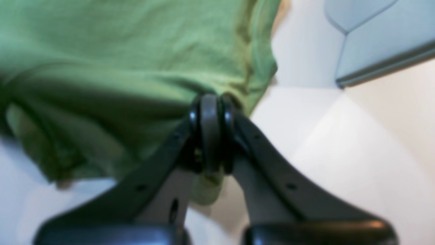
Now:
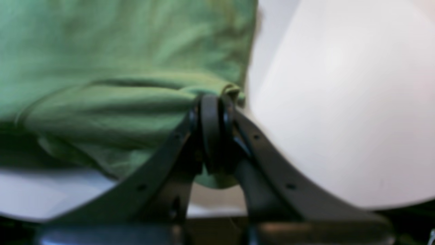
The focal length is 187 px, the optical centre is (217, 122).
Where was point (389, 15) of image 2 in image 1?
[385, 161]
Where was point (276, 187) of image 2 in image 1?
on the gripper
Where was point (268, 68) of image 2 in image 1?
hidden
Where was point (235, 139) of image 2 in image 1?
on the gripper
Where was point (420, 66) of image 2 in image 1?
[396, 217]
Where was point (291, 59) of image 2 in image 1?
hidden
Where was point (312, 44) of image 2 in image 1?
[314, 171]
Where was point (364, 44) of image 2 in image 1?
[358, 184]
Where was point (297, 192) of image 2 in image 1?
on the gripper
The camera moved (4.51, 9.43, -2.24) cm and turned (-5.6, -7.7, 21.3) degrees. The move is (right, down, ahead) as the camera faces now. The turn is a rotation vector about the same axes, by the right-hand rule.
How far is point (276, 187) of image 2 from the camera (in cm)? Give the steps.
Match in image 1: it moves with the camera, so can't triangulate
Depth ≈ 5.6 cm
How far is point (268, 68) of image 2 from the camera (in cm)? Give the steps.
Match in image 1: hidden, so can't triangulate
Depth ≈ 24.4 cm
